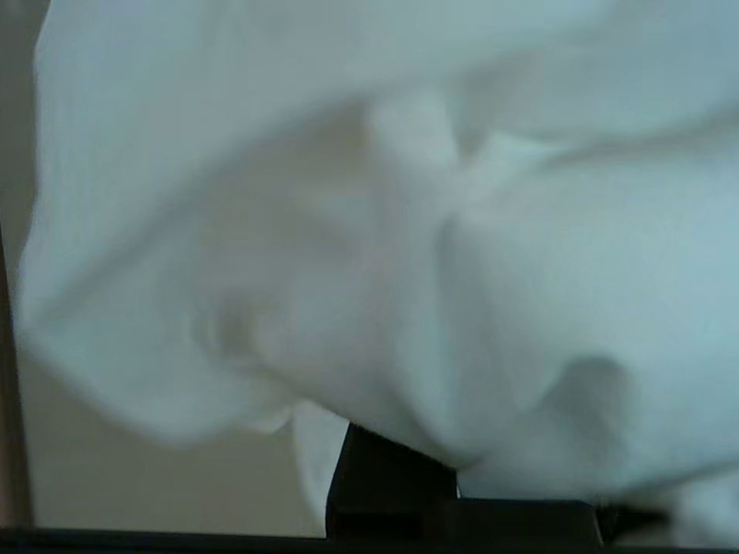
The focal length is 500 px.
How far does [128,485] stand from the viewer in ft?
3.126

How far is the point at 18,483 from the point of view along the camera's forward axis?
82.8 cm

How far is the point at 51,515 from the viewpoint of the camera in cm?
96.3

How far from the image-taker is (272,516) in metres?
0.891
